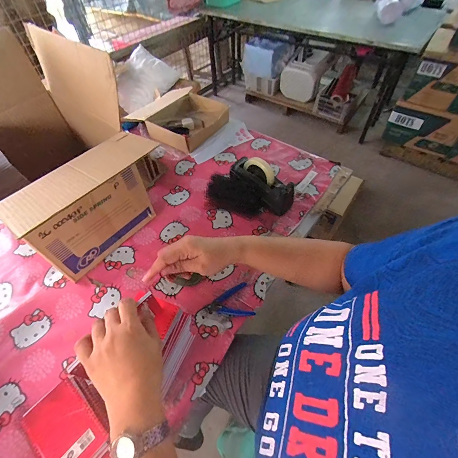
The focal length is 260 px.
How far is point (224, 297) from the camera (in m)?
0.63
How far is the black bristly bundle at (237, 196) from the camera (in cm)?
81.4
